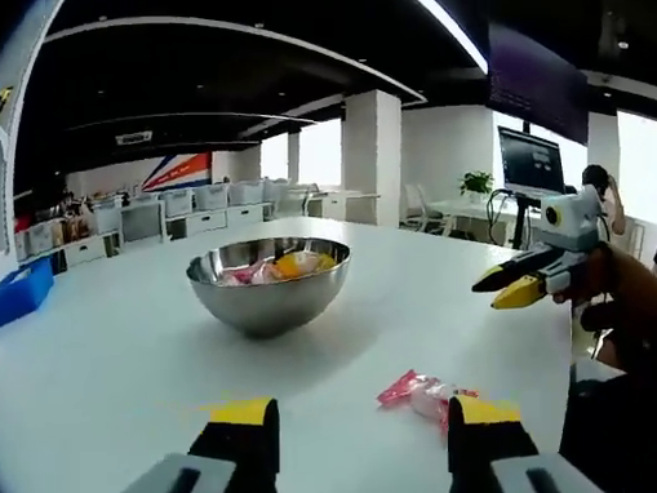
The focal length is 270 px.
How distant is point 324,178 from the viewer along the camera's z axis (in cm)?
566.4

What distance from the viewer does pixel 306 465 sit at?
0.140 m

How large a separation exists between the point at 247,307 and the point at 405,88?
15.709ft

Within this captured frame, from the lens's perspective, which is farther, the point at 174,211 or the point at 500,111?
the point at 174,211

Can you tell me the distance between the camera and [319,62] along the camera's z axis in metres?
3.264

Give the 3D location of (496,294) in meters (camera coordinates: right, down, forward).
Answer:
(0.275, 0.076, 0.383)

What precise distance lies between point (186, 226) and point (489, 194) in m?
3.099

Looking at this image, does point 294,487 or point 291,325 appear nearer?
point 294,487

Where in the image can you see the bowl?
(269, 280)

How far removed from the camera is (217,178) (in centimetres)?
672.8

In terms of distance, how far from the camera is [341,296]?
0.417 m

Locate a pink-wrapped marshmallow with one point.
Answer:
[416,392]

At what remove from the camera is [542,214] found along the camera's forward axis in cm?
26.6

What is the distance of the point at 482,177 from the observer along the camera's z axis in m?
2.539

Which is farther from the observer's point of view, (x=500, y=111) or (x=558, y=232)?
(x=500, y=111)

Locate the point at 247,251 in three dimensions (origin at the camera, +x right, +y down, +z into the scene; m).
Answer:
(-0.122, 0.005, 0.397)

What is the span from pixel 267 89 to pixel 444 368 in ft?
16.230

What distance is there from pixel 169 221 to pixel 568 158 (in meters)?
5.193

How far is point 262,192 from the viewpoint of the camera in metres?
2.732
